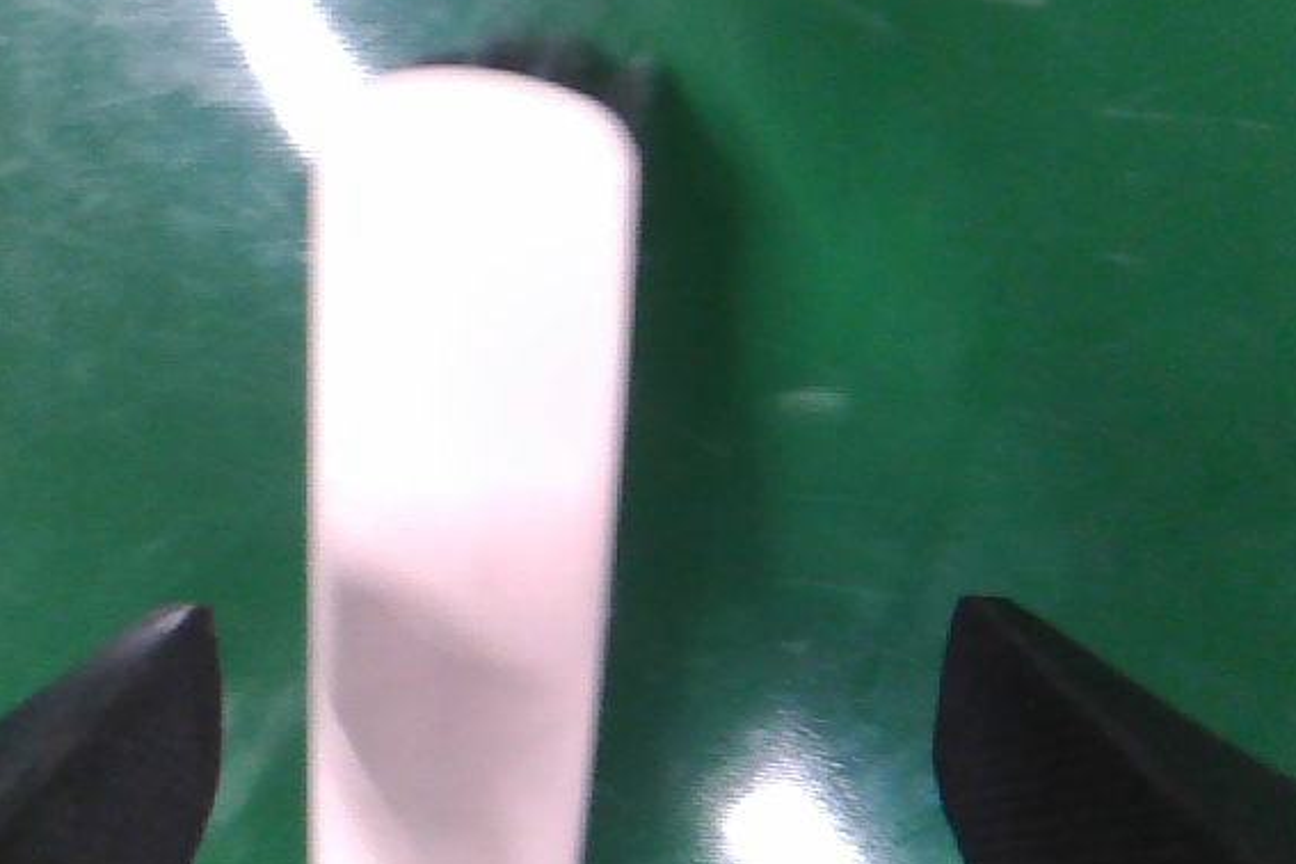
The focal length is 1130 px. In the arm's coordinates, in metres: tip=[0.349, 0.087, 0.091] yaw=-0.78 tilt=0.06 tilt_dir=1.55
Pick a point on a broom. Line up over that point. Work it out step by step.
Broom: at (469, 462)
Where the gripper would land: (588, 570)
Error right in the image ≈ -0.015 m
Error up in the image ≈ 0.014 m
Image right, in the arm's axes = (cos(yaw), sin(yaw)) = (cos(-0.78), sin(-0.78)) = (0.711, -0.703)
Image up, in the arm's axes = (-sin(yaw), cos(yaw)) = (0.703, 0.711)
Move = error right × image right + error up × image up = -0.015 × (0.711, -0.703) + 0.014 × (0.703, 0.711) = (-0.001, 0.020) m
New position = tip + move = (0.349, 0.087) + (-0.001, 0.020) = (0.348, 0.107) m
Length of the move = √((-0.001)² + 0.020²) = 0.02002 m
Lined up to begin with (within 0.02 m)? 0.02002 ≥ 0.02, so no
